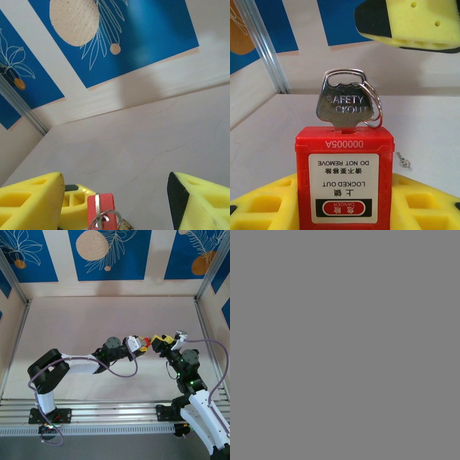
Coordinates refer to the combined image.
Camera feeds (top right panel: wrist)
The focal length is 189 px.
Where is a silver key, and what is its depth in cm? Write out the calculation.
Position in the image: (344, 103)
Endpoints: (317, 103), (376, 93)
Apparent size = √((376 - 317)² + (103 - 93)²) = 60 px
Real size ≈ 2.6 cm
Depth = focal length · real size / apparent size = 189 · 2.6 / 60 = 8.2 cm
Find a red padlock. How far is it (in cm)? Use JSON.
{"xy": [344, 182], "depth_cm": 7.2}
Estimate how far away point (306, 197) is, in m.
0.074
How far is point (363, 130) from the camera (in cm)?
8.1
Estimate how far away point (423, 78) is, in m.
0.511
